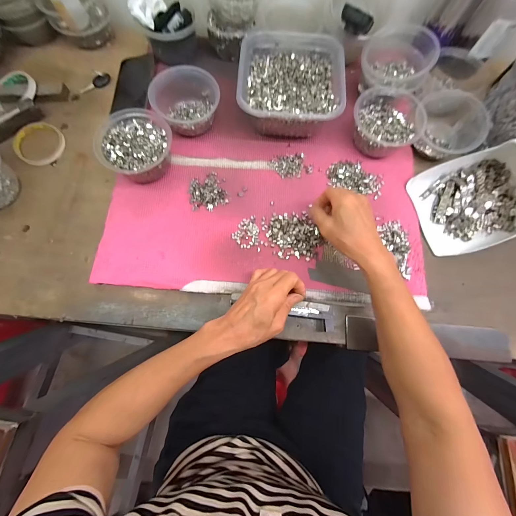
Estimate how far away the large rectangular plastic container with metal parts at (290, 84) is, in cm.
44.6
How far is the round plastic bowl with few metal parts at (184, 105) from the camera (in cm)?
43.7
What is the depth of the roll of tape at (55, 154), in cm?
45.5
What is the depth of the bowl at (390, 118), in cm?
43.9
